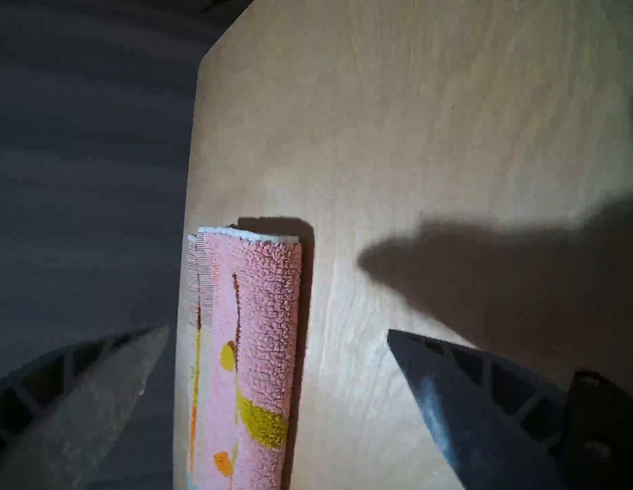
[request] depth of the patterned towel @ (252,373)
Reply in plain English.
[reply] I'd say 198 millimetres.
[request] Of point (126,208) and point (513,117), which lies nearer to the camera? Reply in plain English.
[reply] Point (513,117) sits closer.
[request] Is point (533,100) more in the foreground than point (435,31)? Yes or no?
[reply] Yes.
[request] How much further from the lens than point (486,141) is point (65,278)? Reply in plain English.
[reply] By about 626 millimetres.
